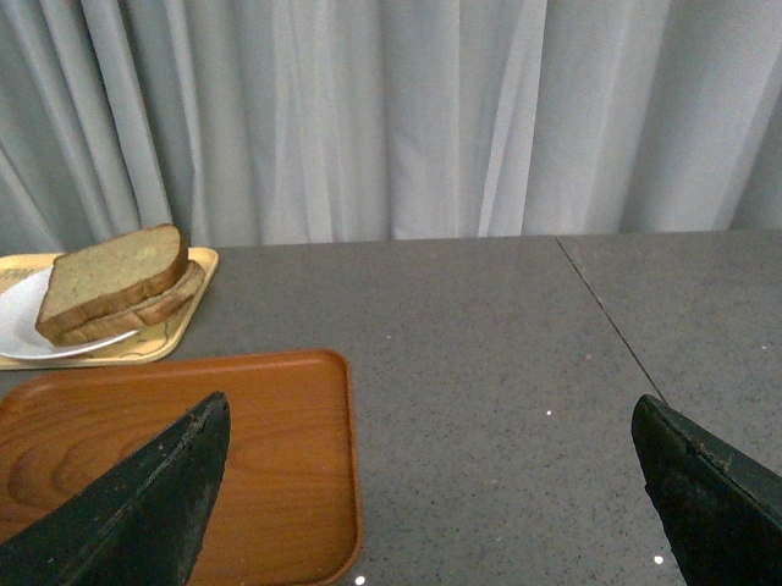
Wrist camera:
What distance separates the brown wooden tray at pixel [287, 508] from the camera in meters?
0.344 metres

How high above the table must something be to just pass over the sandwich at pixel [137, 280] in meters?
0.084 metres

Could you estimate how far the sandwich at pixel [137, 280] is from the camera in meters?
0.472 metres

